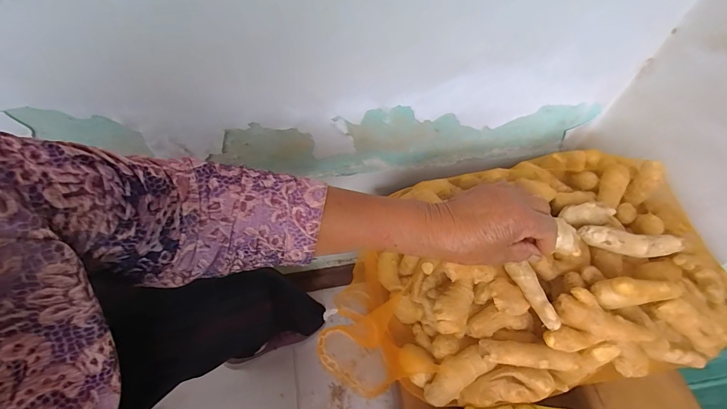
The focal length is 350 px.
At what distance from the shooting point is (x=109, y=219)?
0.23 metres

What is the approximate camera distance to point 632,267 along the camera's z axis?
423 mm

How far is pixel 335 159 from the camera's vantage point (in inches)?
21.21

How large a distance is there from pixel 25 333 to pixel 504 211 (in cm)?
34.5

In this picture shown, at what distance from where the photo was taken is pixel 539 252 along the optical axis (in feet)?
1.13

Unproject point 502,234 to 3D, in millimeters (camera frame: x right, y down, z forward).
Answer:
(120, 26, 303)

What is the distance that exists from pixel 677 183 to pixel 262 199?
572 millimetres

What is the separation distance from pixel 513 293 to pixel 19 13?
0.56 m

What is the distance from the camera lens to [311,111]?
0.46 m

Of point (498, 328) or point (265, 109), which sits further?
point (265, 109)

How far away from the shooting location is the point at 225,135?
1.551 ft

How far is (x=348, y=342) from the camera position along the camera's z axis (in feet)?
2.73

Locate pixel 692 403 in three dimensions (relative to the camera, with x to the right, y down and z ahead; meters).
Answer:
(0.401, 0.242, 0.430)

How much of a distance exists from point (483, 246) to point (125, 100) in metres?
0.43

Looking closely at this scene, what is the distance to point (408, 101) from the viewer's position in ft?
1.54

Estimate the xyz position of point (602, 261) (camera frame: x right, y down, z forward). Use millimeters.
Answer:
(283, 68, 418)

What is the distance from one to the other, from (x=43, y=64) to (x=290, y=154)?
28.3 cm

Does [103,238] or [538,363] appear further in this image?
[538,363]

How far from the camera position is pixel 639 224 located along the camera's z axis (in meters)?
0.45

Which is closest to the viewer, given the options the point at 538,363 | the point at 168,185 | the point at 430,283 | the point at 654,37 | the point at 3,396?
the point at 3,396

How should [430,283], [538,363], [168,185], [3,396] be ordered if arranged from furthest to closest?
[430,283]
[538,363]
[168,185]
[3,396]

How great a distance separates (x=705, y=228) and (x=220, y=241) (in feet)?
1.98
